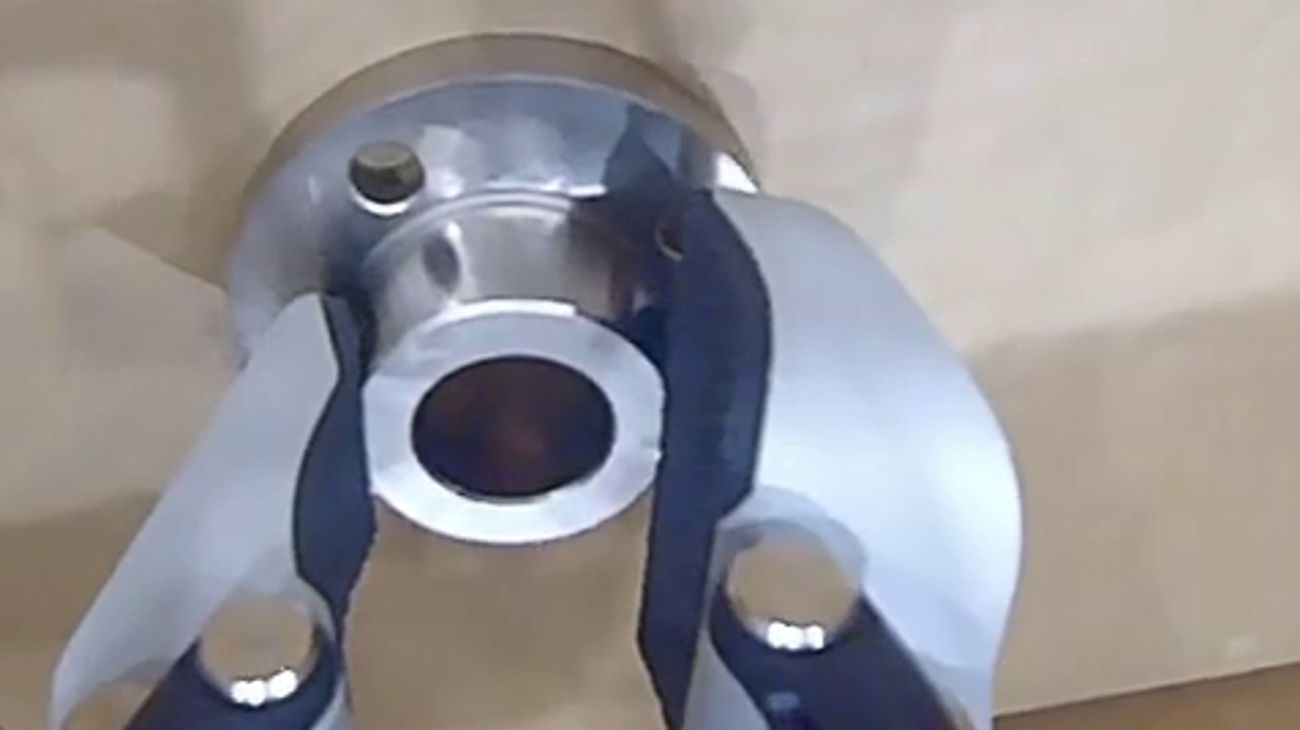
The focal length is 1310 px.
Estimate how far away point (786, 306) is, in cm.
10.6
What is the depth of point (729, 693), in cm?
8.7
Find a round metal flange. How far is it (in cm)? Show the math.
Position in the image: (481, 189)
Edges: (392, 505), (549, 38)
Apparent size = √((549 − 392)² + (505 − 38)²) = 493 px
True size ≈ 4.7 cm
Depth = focal length × true size ÷ apparent size = 1310 × 4.7 ÷ 493 = 12.5 cm
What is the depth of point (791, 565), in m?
0.090
